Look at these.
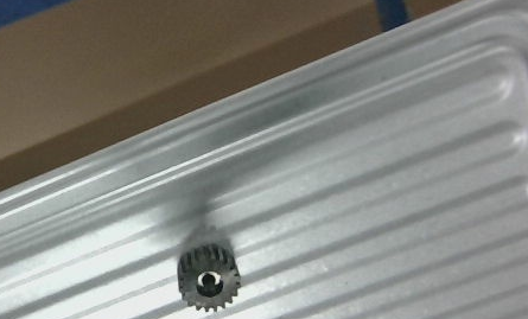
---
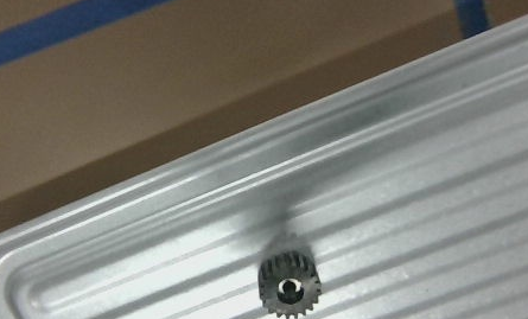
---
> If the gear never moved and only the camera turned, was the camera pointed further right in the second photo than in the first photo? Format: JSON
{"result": "no"}
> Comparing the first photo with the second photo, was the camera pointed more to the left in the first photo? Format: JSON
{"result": "no"}
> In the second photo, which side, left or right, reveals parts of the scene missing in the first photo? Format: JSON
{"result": "left"}
